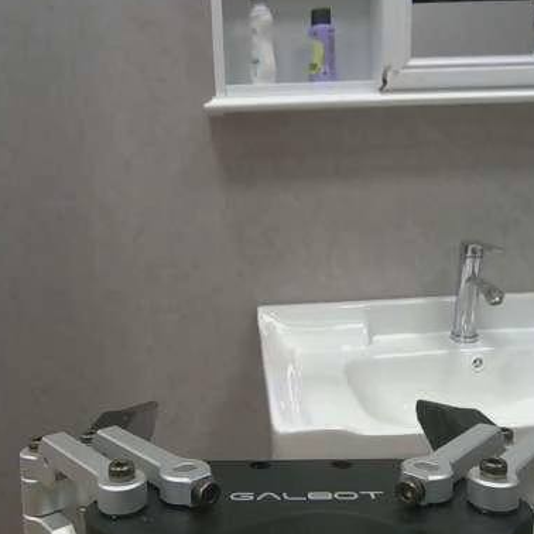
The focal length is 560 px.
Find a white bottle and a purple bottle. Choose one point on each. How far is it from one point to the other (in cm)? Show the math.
White bottle: pixel (262, 16), depth: about 90.4 cm
Purple bottle: pixel (321, 16), depth: about 91.4 cm
Gap in the image plane: about 9.8 cm
Depth gap = 91.4 - 90.4 = 1.0 cm
Straight-line distance = sqrt(gap in the image plane^2 + depth gap^2) = sqrt(9.8^2 + 1.0^2) = 9.9 cm
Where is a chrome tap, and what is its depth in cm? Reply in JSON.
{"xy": [472, 284], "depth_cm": 101.3}
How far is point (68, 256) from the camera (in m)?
1.048
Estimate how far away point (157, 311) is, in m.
1.086
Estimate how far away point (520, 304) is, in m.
1.105
